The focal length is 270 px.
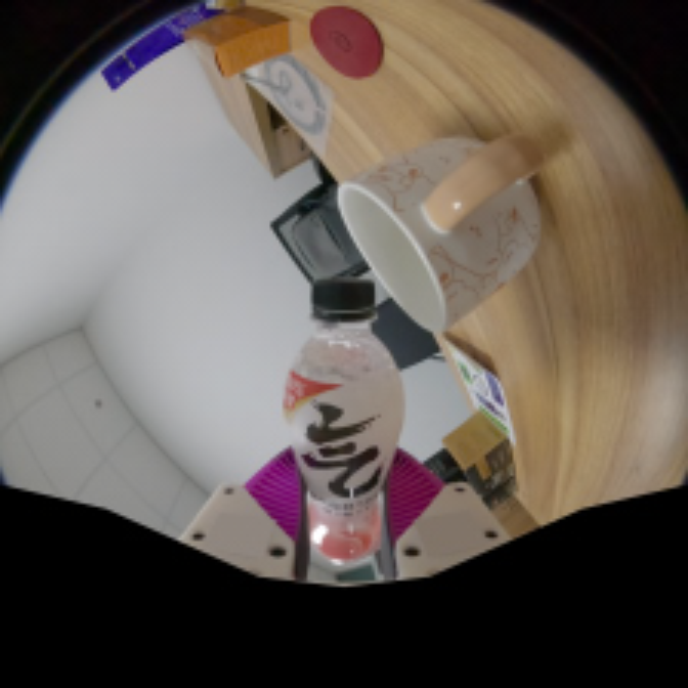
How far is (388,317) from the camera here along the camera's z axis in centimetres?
128.1

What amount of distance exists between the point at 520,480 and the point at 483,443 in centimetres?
17.4

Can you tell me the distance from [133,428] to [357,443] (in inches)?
87.31

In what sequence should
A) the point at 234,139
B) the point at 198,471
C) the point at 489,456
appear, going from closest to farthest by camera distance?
the point at 489,456 → the point at 234,139 → the point at 198,471

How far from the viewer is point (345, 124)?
21.1cm

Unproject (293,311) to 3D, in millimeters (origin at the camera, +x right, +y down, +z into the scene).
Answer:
(-290, -178, 1504)

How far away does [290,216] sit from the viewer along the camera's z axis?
1031 millimetres

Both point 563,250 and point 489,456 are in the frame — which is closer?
point 563,250

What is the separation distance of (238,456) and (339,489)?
191.3 centimetres

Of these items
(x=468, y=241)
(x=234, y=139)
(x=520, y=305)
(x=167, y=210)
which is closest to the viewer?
(x=468, y=241)

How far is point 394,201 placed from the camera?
84 millimetres

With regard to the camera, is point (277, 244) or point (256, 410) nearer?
point (277, 244)

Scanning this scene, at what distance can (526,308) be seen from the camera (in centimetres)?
17.0

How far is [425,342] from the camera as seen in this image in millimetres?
1325

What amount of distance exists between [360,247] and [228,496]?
6.10 inches

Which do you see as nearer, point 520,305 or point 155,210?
point 520,305

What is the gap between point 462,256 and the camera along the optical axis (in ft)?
0.285

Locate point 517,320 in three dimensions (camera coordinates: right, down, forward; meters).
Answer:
(0.146, -0.019, 0.192)

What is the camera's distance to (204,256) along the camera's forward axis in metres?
1.354

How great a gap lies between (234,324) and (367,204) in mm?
1494

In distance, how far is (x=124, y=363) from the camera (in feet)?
4.715

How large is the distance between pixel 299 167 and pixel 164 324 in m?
1.256

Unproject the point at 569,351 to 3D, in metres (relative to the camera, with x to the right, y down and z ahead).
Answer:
(0.161, 0.006, 0.139)
